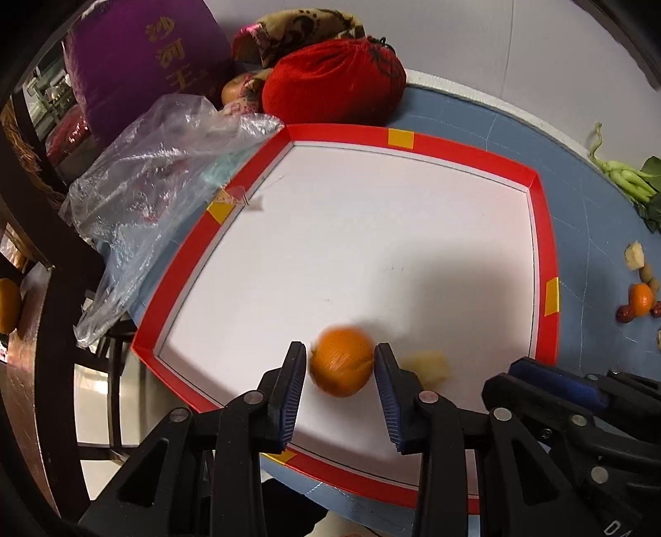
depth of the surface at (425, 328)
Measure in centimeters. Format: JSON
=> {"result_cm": 14.4}
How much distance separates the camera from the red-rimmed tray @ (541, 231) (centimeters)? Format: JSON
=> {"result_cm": 14.4}
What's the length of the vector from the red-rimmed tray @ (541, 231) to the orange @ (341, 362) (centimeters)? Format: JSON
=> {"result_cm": 17.5}
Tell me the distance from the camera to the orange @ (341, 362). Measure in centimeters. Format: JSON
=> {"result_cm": 11.1}
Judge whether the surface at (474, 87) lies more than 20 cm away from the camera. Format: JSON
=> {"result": true}
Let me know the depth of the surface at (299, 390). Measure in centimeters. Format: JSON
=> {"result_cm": 9.6}
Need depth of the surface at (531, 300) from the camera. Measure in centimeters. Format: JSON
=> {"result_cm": 13.8}
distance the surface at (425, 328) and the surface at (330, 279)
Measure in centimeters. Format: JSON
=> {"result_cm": 6.8}
